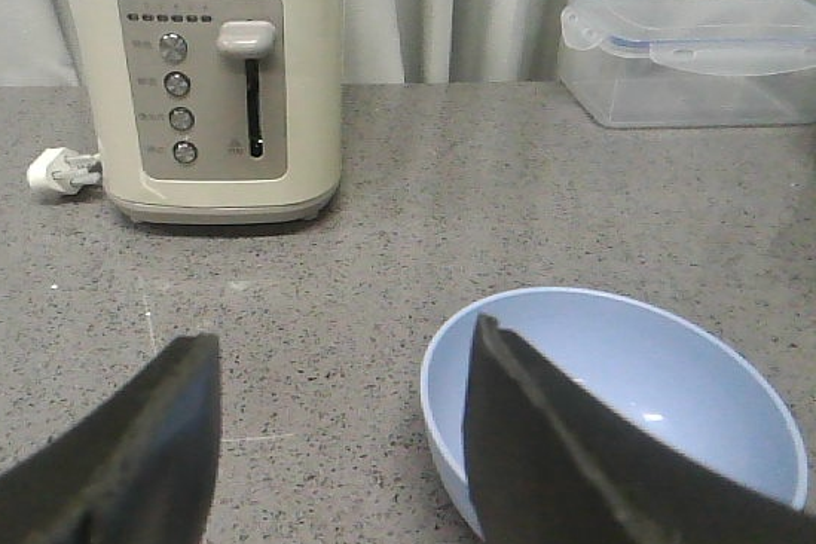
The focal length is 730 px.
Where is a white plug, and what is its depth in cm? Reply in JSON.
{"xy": [61, 171], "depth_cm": 47.7}
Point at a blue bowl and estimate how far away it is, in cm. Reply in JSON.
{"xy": [678, 384], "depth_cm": 30.8}
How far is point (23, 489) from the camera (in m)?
0.071
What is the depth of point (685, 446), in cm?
30.0
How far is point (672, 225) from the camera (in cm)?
47.2
